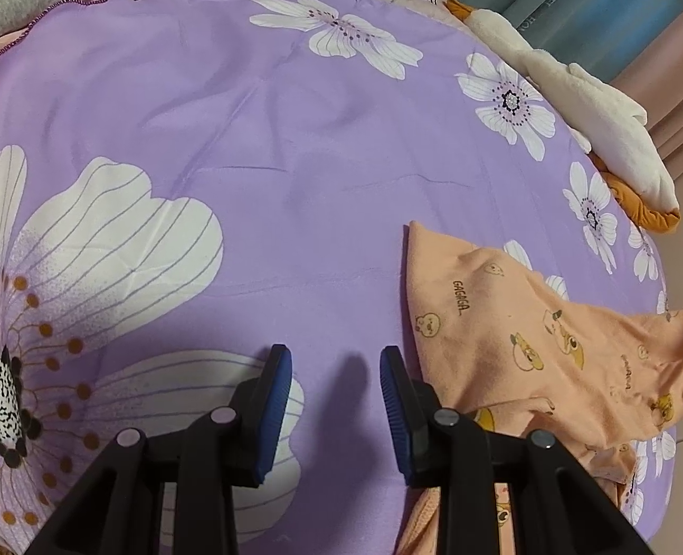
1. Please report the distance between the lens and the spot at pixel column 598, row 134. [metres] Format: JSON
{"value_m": 0.526}
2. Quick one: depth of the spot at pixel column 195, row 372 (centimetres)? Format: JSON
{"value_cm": 10.5}
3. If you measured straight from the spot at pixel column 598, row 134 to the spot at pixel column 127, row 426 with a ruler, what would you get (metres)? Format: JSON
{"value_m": 0.895}
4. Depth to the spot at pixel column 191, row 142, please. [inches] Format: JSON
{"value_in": 5.8}
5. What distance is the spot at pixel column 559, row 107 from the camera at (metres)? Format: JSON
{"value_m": 0.587}
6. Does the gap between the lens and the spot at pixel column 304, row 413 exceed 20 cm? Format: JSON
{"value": false}
